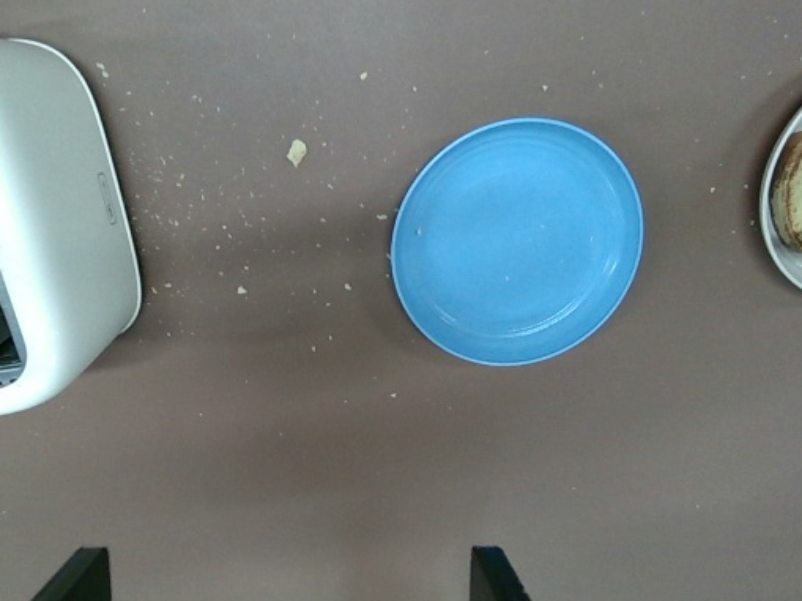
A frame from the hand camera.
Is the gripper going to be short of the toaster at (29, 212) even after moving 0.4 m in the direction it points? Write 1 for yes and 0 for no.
0
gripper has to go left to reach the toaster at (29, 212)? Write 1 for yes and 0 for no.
1
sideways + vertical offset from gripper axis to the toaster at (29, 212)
left 0.159 m, up 0.112 m
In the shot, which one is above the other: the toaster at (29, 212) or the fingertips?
the toaster at (29, 212)
